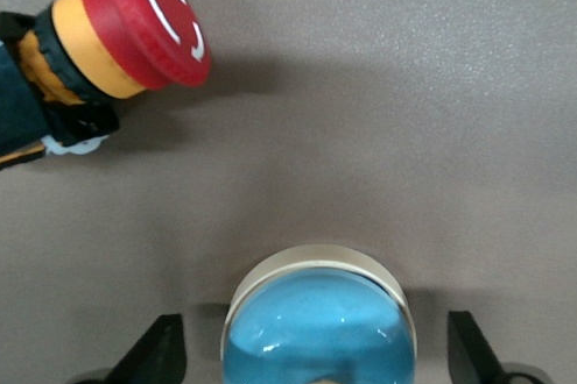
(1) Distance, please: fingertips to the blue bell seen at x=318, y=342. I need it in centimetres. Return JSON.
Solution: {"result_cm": 4.5}
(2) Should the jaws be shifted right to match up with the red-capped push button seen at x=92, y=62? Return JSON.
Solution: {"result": false}
